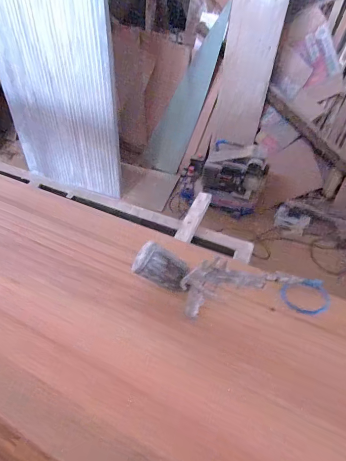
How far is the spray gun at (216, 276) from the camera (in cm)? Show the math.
Opposite edges: (143, 244), (301, 283)
True size ≈ 32.1 cm
Size in the image = √((301 − 143)² + (283 − 244)²) = 163 px
Focal length ≈ 300 px
Depth = focal length × true size ÷ size in the image = 300 × 32.1 ÷ 163 = 59.1 cm
